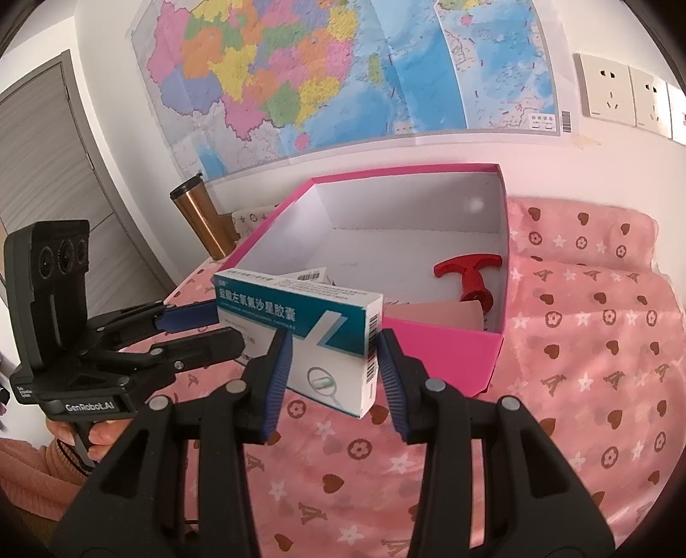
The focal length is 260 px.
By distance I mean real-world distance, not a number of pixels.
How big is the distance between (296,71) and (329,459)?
501 mm

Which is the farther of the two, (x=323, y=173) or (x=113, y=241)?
(x=113, y=241)

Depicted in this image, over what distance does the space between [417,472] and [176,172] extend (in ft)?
3.081

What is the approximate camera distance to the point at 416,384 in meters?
0.077

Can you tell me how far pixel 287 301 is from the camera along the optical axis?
129 mm

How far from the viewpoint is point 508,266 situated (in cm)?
15.1

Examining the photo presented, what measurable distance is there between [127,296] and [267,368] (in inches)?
60.82

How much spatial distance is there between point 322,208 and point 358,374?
0.363m

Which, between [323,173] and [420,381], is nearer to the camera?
[420,381]

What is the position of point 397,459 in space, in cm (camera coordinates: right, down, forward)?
(5.2, 15.4, 16.9)

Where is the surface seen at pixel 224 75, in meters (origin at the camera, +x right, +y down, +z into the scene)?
(-0.214, -0.383, 0.385)

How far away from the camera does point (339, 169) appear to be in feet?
1.393

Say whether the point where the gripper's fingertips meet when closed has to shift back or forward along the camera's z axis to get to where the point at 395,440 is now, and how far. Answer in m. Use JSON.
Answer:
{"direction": "forward", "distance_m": 0.054}

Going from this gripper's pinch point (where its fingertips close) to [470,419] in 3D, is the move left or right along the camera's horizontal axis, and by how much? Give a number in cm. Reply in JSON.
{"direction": "right", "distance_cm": 3.7}

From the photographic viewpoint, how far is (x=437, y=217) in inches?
13.90

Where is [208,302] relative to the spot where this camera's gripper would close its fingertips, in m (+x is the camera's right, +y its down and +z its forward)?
(-0.091, -0.013, 0.046)

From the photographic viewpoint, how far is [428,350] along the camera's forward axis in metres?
0.163

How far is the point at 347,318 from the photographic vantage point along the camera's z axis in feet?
0.365

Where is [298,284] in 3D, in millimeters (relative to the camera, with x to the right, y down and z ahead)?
(-18, 8, 135)

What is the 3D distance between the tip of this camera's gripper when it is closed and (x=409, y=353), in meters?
0.076

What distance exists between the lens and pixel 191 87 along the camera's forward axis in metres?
0.438

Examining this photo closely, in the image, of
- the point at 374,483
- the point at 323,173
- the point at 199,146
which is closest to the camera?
the point at 374,483

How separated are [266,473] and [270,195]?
514mm

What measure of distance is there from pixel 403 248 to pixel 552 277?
0.214 m

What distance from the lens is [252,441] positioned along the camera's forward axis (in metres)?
0.064

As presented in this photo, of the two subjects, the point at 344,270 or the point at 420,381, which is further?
the point at 344,270

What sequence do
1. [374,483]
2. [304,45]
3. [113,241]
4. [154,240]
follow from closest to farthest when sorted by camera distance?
[374,483] < [304,45] < [113,241] < [154,240]
